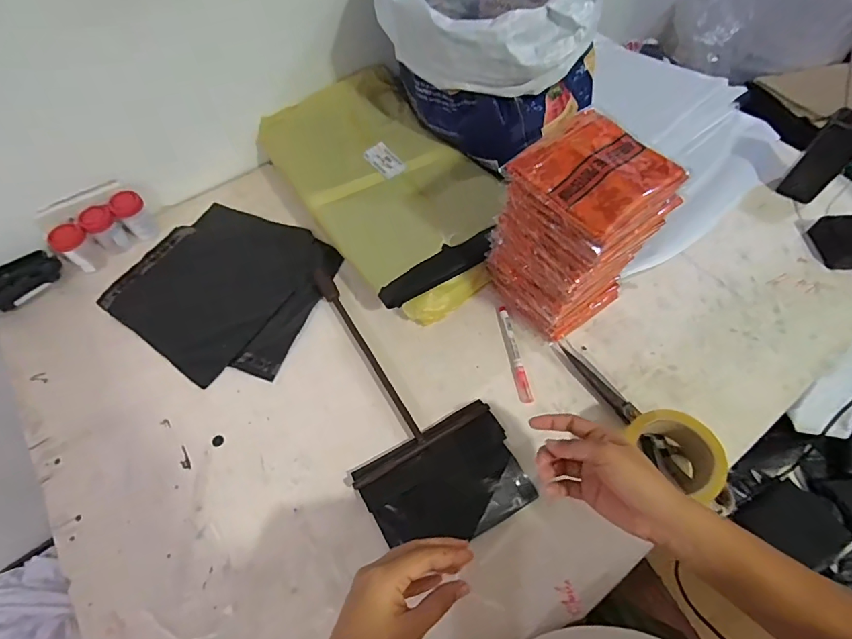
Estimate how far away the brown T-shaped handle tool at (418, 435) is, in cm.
59.8
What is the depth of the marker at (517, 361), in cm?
60.0
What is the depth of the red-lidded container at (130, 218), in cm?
69.6
